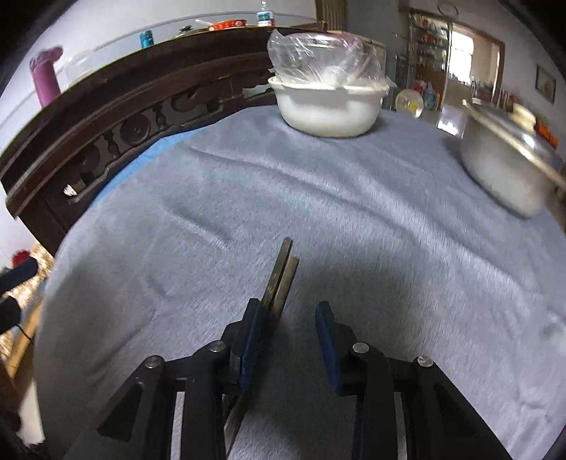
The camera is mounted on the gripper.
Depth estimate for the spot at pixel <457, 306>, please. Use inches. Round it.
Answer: 4
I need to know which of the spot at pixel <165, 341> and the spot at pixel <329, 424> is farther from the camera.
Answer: spot at pixel <165, 341>
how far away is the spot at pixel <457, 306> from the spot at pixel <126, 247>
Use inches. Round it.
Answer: 11
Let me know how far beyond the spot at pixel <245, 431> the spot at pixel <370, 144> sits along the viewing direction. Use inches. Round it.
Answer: 6
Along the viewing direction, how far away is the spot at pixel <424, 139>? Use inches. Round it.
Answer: 11
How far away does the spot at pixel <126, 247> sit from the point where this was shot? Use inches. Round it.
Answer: 6
